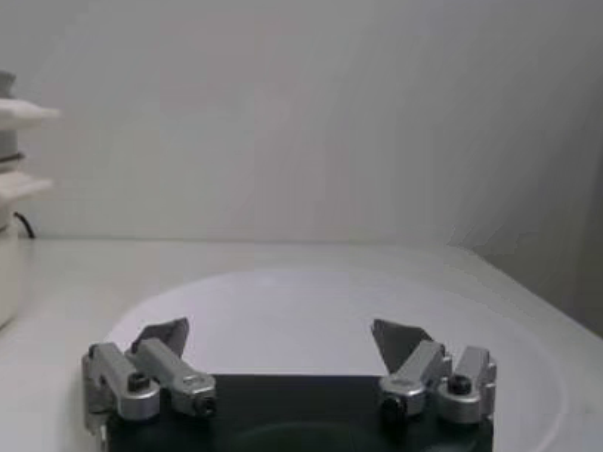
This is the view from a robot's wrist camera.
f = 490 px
What depth would a depth sensor at the camera report for the spot at (x=87, y=167) in m?

0.692 meters.

Say the depth of the plate at (x=299, y=303). (Unit: m)

0.488 meters.

Please report the distance between the lens and the spot at (x=213, y=124). (Unit: m)

0.694 meters.

I need to know: is the spot at (x=452, y=58) nearer the camera than the spot at (x=86, y=319) is? Answer yes or no.

No.

Compute the norm of the vector from the plate at (x=299, y=303) to the spot at (x=86, y=79). (Unit: m)

0.454 meters.

